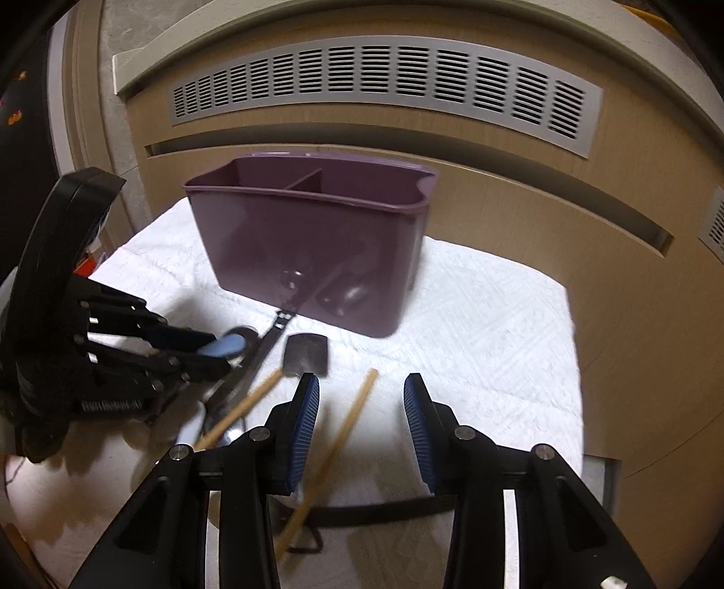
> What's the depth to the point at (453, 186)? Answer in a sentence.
From where the picture was taken, the point at (453, 186) is about 26.2 centimetres away.
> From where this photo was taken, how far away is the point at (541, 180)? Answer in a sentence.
The camera is separated from the point at (541, 180) by 21.9 centimetres.
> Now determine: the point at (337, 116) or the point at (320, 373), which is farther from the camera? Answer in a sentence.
Between the point at (337, 116) and the point at (320, 373), the one lying at greater depth is the point at (337, 116).
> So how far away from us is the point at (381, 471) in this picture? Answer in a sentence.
In this image, the depth of the point at (381, 471) is roughly 14.0 centimetres.
